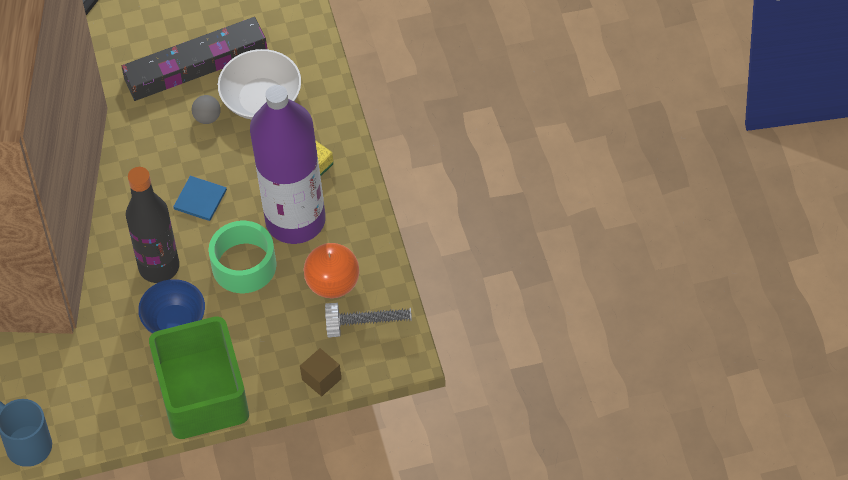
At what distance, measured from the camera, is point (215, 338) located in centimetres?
431.6

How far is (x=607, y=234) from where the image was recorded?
519.0 centimetres

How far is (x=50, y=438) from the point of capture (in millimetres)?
4256

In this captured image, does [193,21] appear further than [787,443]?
No

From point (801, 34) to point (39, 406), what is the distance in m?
1.541

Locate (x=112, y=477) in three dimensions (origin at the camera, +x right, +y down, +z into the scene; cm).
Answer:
(-50.5, 38.5, 498.2)

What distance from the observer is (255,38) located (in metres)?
4.587

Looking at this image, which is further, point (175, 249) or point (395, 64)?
point (395, 64)

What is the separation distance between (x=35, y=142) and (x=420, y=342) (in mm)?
641

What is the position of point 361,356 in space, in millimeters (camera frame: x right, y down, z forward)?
(-88, 164, 4322)

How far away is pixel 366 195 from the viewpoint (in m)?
4.469

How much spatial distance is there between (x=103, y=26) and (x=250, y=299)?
0.547 meters

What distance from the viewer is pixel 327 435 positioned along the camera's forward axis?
5.006m

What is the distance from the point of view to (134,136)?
4545 mm

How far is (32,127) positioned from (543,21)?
1.605m

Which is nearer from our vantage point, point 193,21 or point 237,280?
point 237,280

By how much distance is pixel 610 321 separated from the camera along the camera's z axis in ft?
16.722
